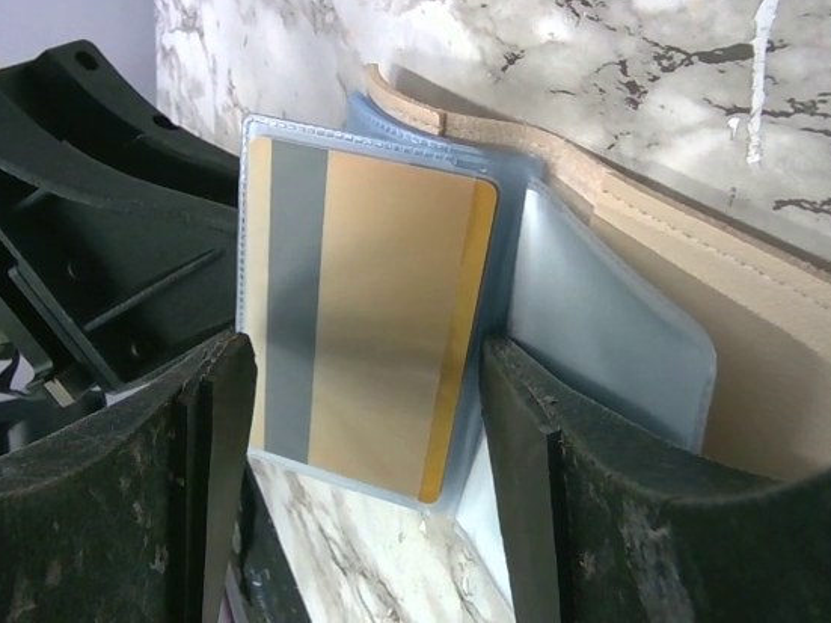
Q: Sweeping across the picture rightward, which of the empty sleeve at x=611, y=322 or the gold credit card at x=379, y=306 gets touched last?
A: The empty sleeve
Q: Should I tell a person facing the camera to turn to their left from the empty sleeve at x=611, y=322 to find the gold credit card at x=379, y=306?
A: No
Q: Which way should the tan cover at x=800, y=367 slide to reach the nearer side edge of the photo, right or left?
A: Right
